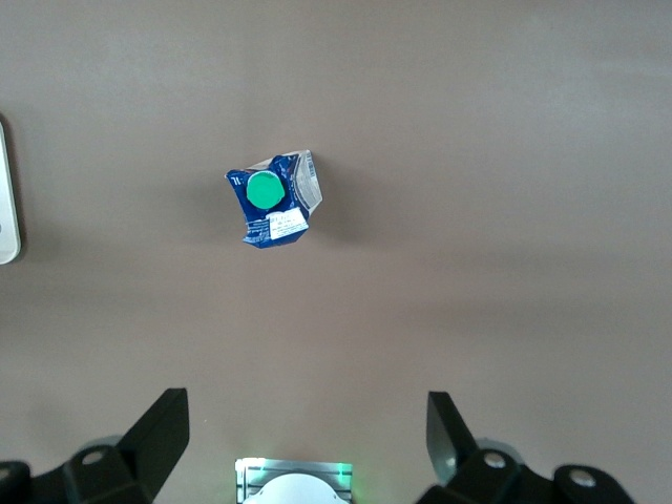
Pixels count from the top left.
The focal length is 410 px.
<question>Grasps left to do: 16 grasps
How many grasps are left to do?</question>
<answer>16 grasps</answer>
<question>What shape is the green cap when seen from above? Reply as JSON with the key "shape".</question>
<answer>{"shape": "round"}</answer>
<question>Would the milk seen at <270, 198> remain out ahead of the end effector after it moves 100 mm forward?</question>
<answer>Yes.</answer>
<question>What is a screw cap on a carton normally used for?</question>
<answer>It closes the carton and can be opened to pour out what is inside.</answer>
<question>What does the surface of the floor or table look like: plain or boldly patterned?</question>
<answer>Plain, with faint shading</answer>
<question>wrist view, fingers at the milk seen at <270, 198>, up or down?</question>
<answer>Up.</answer>
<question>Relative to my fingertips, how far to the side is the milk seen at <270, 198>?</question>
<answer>Left 48 mm.</answer>
